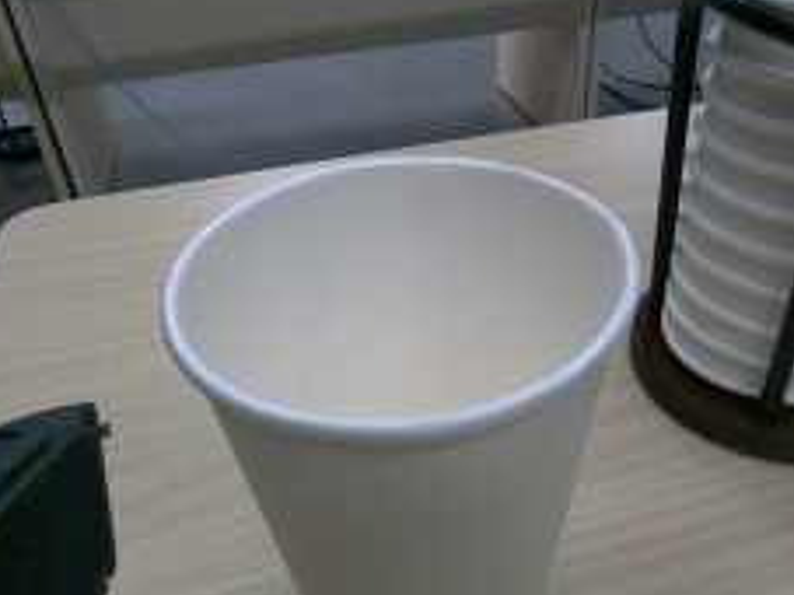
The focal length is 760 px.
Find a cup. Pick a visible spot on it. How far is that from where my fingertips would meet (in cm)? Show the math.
Where the fingertips would meet: pixel (480, 421), depth: about 11.4 cm
Cup: pixel (397, 302), depth: about 18.5 cm
Forward = object depth - fingertip depth = 18.5 - 11.4 = 7.1 cm
Right of the fingertips: about -1.4 cm
Down from the fingertips: about -2.4 cm
Distance = sqrt(forward^2 + right^2 + down^2) = sqrt(7.1^2 + (-1.4)^2 + (-2.4)^2) = 7.6 cm
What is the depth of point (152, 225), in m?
0.375
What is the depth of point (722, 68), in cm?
20.6
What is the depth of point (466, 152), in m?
0.428
